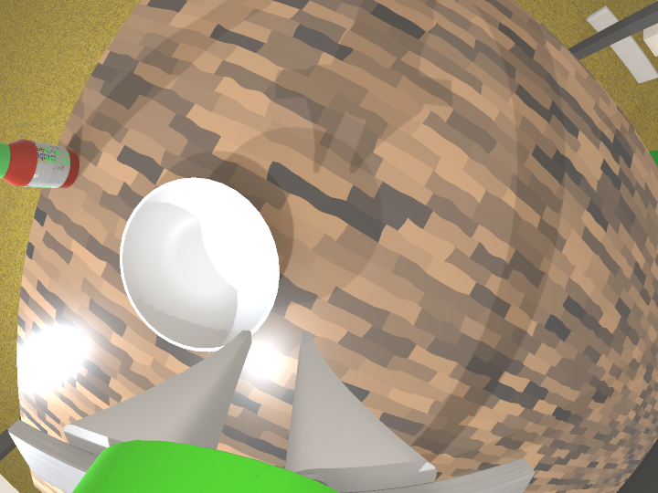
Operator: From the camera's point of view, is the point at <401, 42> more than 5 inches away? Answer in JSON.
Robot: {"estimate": true}
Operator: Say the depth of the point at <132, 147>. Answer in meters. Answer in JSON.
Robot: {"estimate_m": 0.236}
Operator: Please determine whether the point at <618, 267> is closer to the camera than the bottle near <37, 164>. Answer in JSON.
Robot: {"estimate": false}
